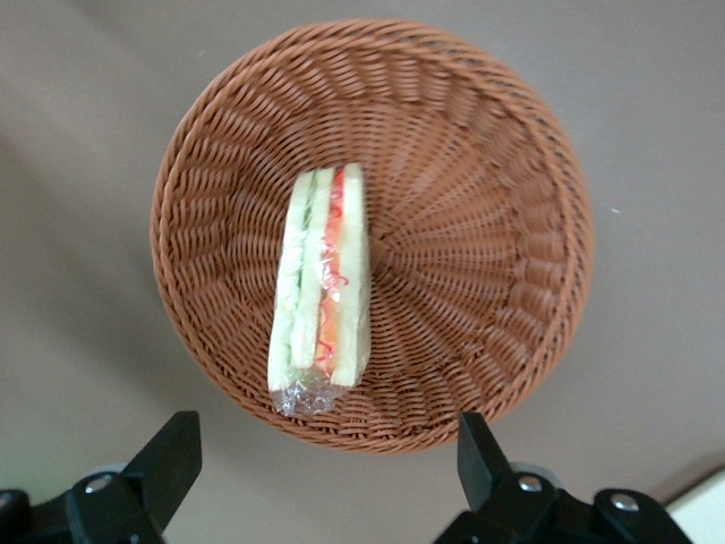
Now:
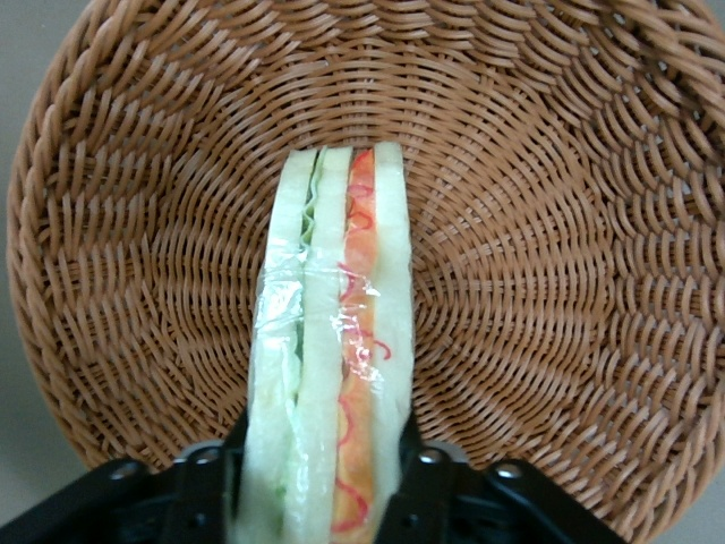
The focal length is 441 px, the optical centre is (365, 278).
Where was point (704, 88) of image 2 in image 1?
[506, 103]
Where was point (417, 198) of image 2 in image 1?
[379, 190]
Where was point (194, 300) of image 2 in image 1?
[258, 280]
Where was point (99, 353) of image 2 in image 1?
[210, 320]
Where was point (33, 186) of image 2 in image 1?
[163, 228]
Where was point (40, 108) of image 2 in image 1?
[161, 186]
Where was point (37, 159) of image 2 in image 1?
[164, 213]
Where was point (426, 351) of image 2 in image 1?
[405, 282]
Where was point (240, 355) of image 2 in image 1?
hidden
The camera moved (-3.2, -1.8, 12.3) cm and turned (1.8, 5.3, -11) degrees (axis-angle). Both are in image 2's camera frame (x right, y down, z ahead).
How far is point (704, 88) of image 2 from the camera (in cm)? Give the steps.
Match in image 1: (506, 103)
Lens distortion: small
Corrected for the turn = (506, 103) rotated by (-1.8, -5.3, 11) degrees = (489, 148)
Disparity in x = 489 − 704 = -215 px
Pixels from centre = 489 − 365 = 124 px
Depth = (focal length × move right − pixels from centre × move ahead) / disparity = (441 × (-3.2) − 124 × 12.3) / (-215) = (-1411.2 − 1525.2) / (-215) = -2936.4 / (-215) = 13.7 cm
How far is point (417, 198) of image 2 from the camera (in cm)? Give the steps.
Match in image 1: (379, 190)
Lens distortion: small
Corrected for the turn = (379, 190) rotated by (-1.8, -5.3, 11) degrees = (354, 205)
Disparity in x = 354 − 417 = -63 px
Pixels from centre = 354 − 365 = -11 px
Depth = (focal length × move right − pixels from centre × move ahead) / disparity = (441 × (-3.2) − (-11) × 12.3) / (-63) = (-1411.2 − (-135.3)) / (-63) = -1275.9 / (-63) = 20.3 cm
